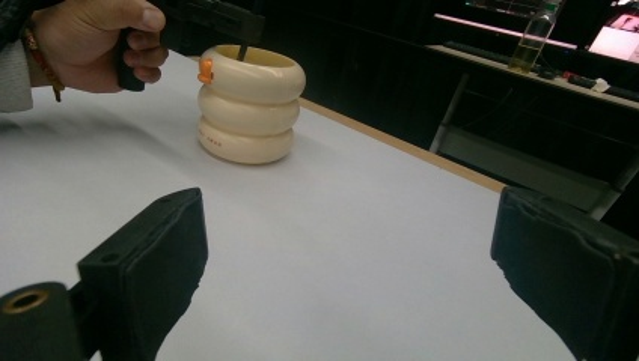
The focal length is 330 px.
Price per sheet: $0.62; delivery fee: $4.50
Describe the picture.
A hand holds a dark tool at a cream ringed container on a white table, with black gripper jaws in the foreground and a bottle in the dim background.
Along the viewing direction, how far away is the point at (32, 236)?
20.2 cm.
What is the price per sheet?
The price per sheet is $0.62.
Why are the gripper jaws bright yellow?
The gripper jaws aren't bright yellow; they are black.
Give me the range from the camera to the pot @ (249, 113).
30.0 cm.
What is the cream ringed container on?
The cream ringed container is on a white tabletop.
